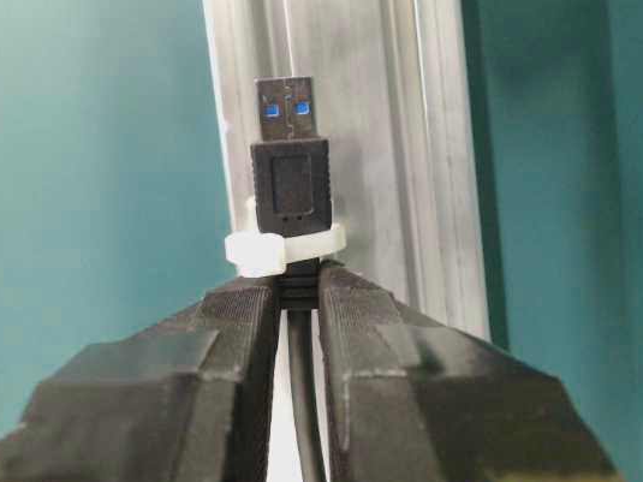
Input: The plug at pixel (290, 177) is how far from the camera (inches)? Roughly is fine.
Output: Somewhere near 6 inches.
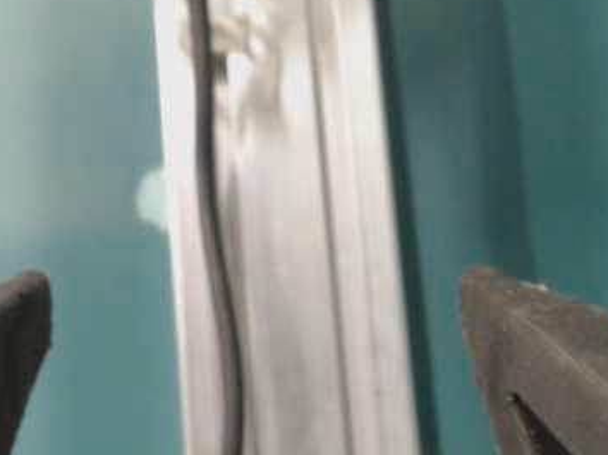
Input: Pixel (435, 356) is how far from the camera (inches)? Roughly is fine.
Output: Somewhere near 12 inches.
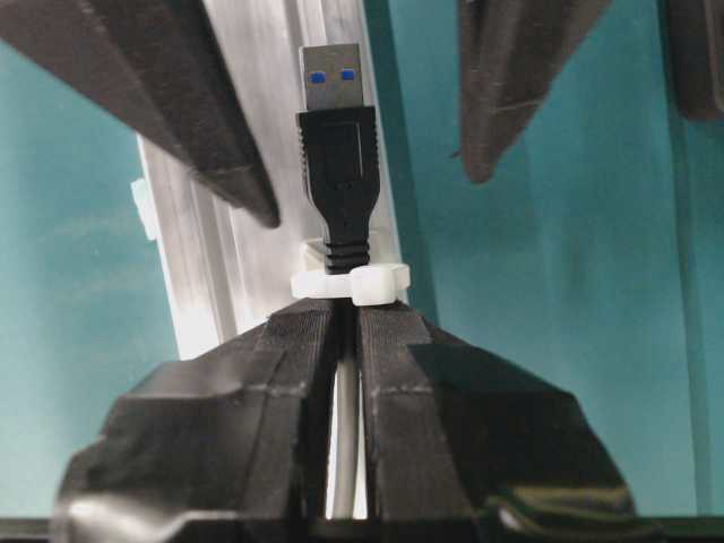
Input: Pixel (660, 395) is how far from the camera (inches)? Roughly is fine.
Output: Somewhere near 9 inches.
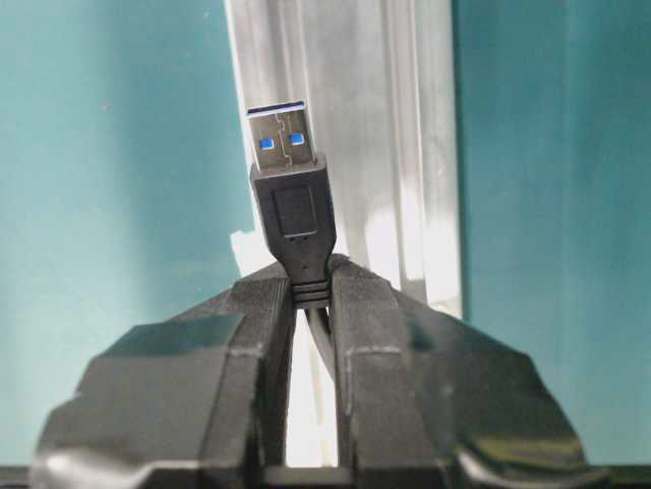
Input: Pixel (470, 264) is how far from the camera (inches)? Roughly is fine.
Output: Somewhere near 9 inches.
